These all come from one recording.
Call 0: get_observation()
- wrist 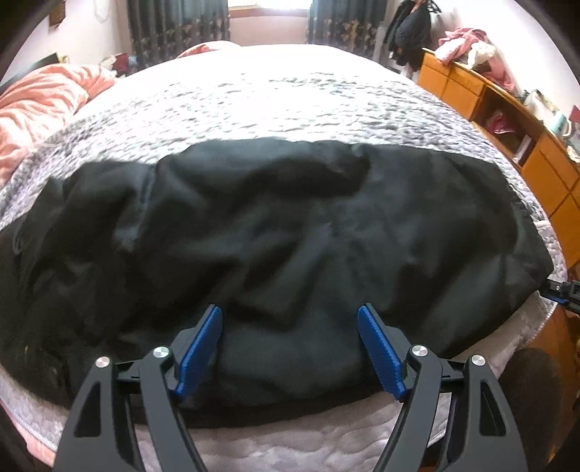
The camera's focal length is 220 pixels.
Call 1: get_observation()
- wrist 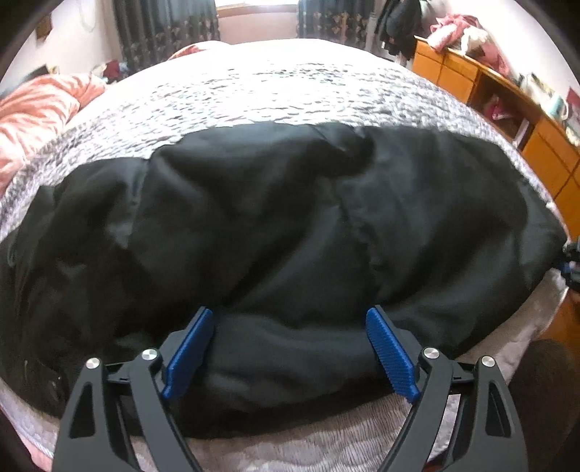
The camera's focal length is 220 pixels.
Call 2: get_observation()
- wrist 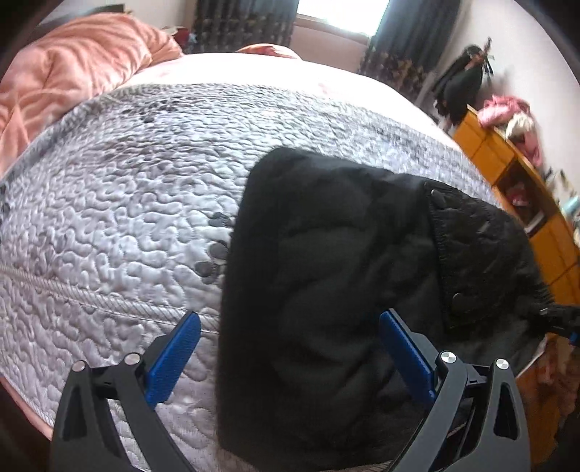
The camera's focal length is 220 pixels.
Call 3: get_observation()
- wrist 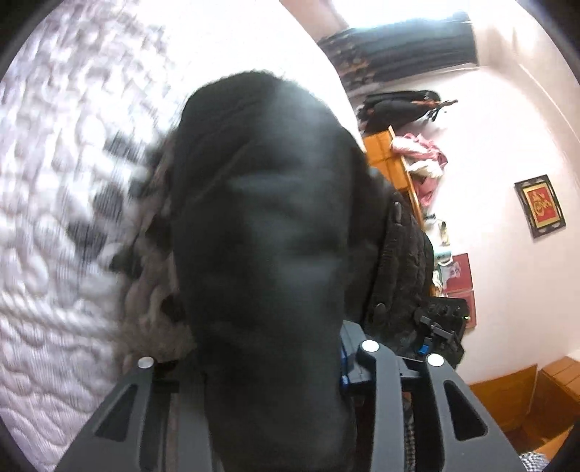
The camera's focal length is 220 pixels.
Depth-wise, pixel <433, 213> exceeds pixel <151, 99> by 183.3 centimeters.
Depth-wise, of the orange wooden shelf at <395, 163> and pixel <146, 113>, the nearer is pixel <146, 113>.
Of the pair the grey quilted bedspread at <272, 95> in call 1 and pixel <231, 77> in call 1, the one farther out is pixel <231, 77> in call 1.
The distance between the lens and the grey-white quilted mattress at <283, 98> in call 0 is 32.9 centimeters.
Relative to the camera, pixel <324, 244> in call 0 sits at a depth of 15.0 centimeters.
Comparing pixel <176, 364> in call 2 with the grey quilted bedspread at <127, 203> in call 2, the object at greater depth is the grey quilted bedspread at <127, 203> in call 2.
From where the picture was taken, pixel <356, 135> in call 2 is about 40.8 centimeters away.
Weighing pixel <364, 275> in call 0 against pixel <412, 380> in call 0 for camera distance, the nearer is pixel <412, 380> in call 0.
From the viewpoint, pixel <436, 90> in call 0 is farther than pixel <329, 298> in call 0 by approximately 114.2 centimeters.
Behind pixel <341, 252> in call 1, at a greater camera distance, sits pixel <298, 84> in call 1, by 19.4 centimeters.
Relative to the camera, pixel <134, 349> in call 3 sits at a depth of 8.3 centimeters.
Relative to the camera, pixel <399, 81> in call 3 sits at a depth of 221.8 centimeters.
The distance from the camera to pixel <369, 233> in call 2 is 15.1 centimeters.
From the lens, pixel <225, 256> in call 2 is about 20.1 centimeters away.
